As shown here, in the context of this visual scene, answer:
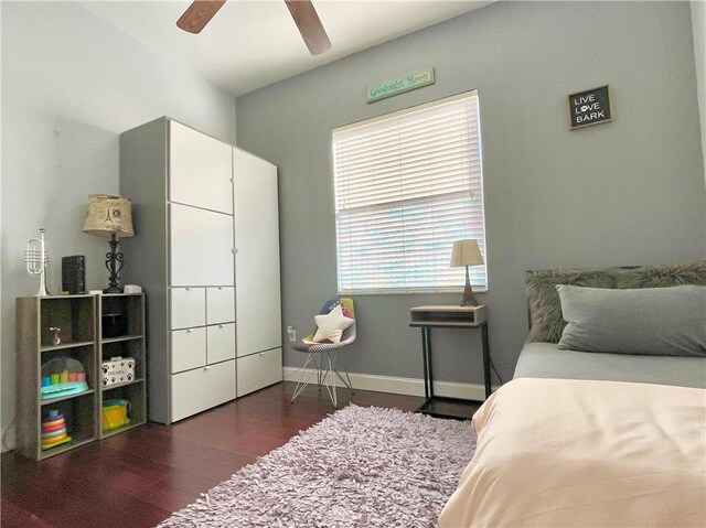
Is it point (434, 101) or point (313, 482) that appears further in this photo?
point (434, 101)

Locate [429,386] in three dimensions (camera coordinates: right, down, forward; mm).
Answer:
(614, 981, 2861)

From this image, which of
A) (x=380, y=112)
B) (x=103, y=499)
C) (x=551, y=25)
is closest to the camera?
(x=103, y=499)

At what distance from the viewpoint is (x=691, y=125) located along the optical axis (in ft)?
7.39

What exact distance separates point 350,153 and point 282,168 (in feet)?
2.63

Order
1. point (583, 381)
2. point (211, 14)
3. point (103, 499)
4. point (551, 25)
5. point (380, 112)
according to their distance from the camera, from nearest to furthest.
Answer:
1. point (583, 381)
2. point (103, 499)
3. point (211, 14)
4. point (551, 25)
5. point (380, 112)

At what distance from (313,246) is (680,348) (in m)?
2.76

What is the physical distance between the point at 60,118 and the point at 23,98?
22 centimetres

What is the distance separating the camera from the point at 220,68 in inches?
142

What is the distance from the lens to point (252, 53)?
133 inches

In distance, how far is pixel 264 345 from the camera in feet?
11.3

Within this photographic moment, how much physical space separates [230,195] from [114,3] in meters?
1.63

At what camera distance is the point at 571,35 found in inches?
102

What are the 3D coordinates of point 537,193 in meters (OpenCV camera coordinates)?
(1.38, -0.53, 2.66)

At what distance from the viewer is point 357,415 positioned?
8.27ft

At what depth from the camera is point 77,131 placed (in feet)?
8.77

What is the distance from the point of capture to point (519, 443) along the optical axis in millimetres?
753

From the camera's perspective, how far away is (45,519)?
1517 mm

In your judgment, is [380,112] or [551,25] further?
[380,112]

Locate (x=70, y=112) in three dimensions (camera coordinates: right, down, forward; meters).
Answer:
(-2.09, -1.12, 2.64)

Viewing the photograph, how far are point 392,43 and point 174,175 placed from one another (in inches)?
88.0

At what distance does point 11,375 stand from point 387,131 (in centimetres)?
328

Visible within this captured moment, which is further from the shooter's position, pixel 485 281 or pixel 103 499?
pixel 485 281
